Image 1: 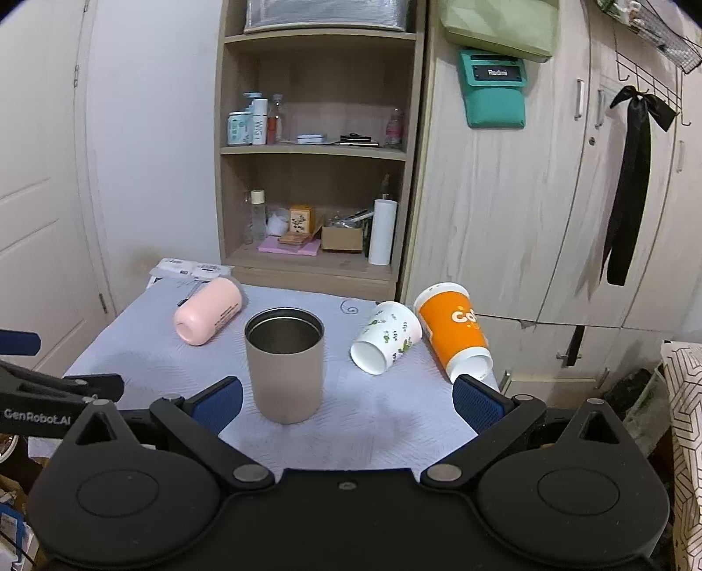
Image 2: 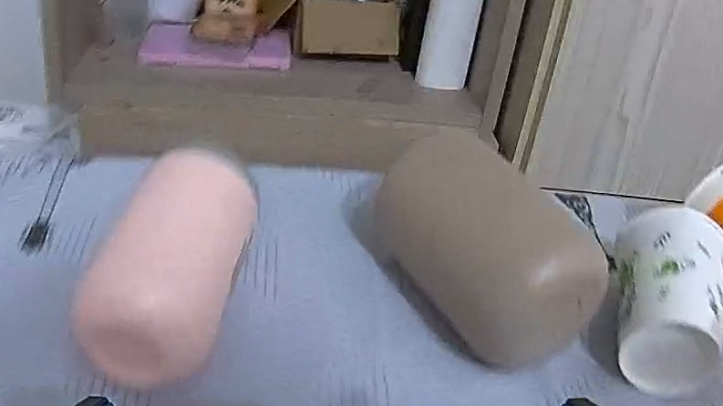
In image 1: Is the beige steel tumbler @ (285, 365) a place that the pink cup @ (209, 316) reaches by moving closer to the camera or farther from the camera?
Closer
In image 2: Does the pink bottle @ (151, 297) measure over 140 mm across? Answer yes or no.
No
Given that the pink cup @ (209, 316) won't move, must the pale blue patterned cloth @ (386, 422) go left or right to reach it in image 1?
Left
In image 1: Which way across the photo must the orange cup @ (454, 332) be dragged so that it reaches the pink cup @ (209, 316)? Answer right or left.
Left
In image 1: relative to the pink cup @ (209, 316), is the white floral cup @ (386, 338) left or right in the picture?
Right
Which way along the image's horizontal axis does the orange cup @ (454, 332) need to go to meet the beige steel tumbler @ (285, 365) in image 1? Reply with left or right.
Left
